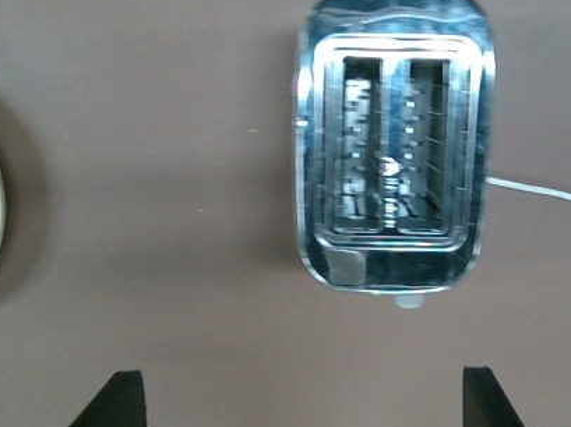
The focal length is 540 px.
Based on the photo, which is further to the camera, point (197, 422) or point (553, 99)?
point (197, 422)

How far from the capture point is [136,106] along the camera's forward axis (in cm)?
61.0

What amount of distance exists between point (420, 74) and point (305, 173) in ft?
0.448

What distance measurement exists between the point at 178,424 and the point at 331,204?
0.405 meters

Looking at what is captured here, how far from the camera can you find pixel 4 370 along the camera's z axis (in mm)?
696

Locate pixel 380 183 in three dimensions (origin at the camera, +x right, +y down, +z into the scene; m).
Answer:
(0.078, -0.025, 0.439)

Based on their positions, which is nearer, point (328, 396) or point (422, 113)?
point (422, 113)

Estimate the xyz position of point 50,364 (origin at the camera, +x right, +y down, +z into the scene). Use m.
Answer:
(-0.279, 0.181, 0.688)

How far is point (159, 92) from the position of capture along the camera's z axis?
60.3 centimetres

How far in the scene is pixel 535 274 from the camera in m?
0.606

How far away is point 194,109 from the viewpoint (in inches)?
23.77

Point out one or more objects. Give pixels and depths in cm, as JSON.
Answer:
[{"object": "toaster", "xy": [395, 173], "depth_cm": 42.4}]

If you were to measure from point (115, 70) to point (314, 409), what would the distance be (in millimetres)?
458

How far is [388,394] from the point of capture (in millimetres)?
656

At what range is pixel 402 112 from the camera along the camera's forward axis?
16.20 inches

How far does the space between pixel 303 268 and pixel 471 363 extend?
23.2cm

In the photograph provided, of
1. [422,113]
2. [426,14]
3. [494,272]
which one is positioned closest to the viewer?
[426,14]

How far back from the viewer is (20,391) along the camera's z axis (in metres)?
0.700
